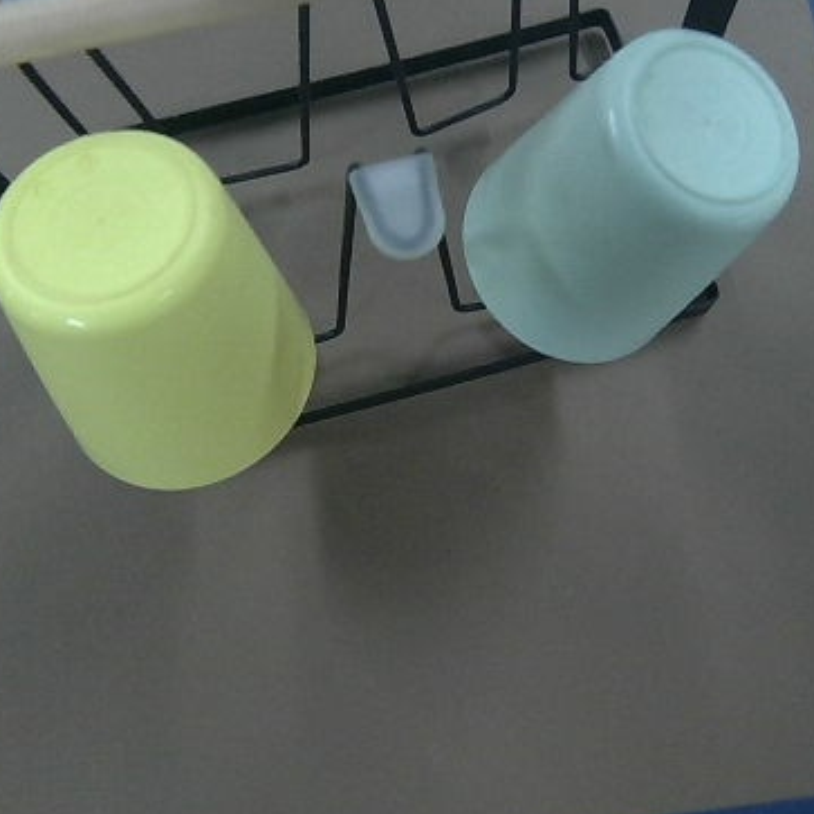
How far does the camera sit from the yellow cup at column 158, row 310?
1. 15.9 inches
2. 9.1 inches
2
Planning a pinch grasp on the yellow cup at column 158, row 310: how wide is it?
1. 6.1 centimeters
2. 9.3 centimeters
1
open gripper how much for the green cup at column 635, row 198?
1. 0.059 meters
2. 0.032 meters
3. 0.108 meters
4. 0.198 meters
1
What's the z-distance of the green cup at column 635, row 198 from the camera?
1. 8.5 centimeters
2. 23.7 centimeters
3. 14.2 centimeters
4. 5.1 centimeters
2
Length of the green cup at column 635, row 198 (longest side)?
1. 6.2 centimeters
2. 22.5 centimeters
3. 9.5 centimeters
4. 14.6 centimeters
3
